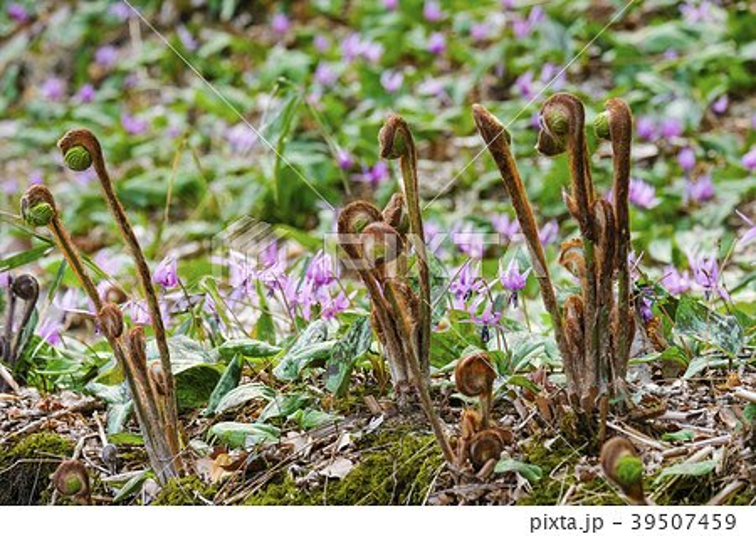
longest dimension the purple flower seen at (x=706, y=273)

My estimate is 5.4 cm.

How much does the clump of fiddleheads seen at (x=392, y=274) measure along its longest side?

Roughly 25.0 cm.

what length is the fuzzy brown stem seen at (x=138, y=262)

That's around 24.5 cm.

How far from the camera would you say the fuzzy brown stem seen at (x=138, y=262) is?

It's about 95.1 cm away.

